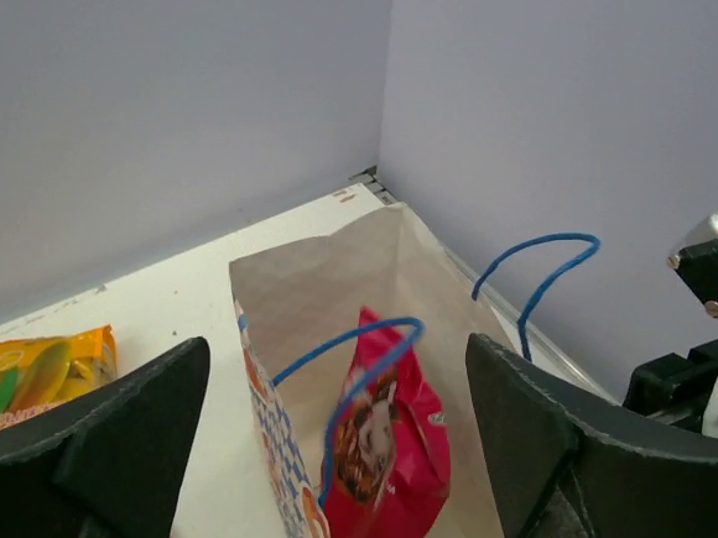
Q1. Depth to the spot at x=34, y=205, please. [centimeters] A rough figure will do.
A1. About 57 centimeters.

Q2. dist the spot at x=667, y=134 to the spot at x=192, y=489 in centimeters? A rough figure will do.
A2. About 59 centimeters.

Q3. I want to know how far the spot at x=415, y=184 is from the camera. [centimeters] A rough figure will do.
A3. About 83 centimeters.

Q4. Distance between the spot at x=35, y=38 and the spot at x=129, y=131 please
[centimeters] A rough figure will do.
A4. About 13 centimeters.

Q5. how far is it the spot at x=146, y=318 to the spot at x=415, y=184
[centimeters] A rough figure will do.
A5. About 47 centimeters.

